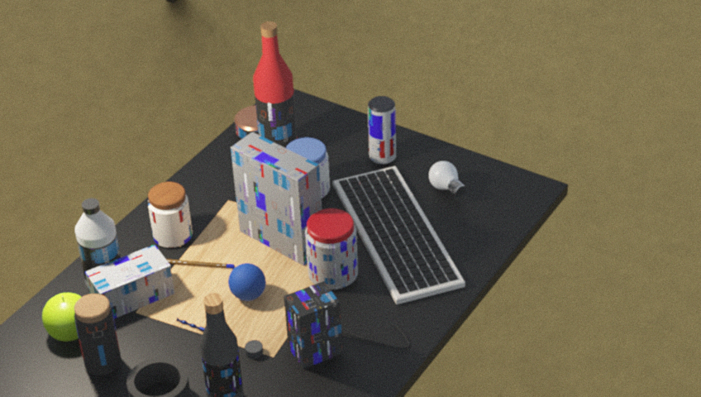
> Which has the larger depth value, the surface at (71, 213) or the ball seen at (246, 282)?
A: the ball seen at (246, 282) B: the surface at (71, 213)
B
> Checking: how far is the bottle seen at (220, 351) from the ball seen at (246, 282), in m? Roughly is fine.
0.3 m
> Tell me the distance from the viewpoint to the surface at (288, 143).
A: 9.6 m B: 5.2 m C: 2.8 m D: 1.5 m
C
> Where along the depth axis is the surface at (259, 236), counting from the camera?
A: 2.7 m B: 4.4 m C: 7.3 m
A
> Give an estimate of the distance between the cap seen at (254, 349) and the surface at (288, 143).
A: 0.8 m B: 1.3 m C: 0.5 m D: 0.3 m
C
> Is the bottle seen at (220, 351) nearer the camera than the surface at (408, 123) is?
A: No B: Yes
B
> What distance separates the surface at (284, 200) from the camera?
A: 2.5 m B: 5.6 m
A
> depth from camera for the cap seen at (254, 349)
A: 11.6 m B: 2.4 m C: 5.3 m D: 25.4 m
B
